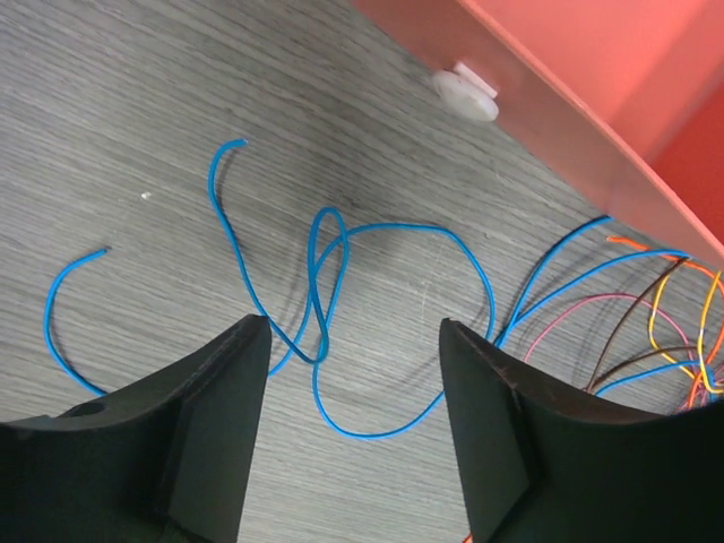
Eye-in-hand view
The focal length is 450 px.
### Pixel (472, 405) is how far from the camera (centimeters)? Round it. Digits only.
10

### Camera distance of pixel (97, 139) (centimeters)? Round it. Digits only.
15

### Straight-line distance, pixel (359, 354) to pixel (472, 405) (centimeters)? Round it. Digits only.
10

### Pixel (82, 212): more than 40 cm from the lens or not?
No

